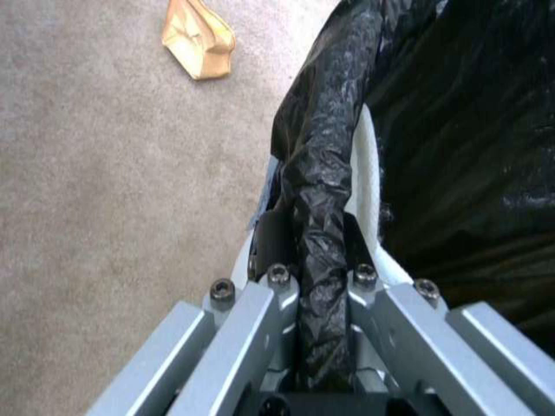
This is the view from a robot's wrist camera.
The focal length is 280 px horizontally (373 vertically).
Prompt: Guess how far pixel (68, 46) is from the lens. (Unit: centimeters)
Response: Pixel (68, 46) sits about 52.2 cm away.

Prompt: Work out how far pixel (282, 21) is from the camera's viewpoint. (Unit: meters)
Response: It's 0.838 m away.

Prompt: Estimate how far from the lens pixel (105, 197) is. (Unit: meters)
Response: The depth is 0.445 m.

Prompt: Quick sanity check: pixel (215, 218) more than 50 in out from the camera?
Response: no

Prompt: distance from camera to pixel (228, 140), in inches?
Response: The depth is 23.0 in.

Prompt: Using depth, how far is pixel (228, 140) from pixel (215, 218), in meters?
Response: 0.141 m or so.

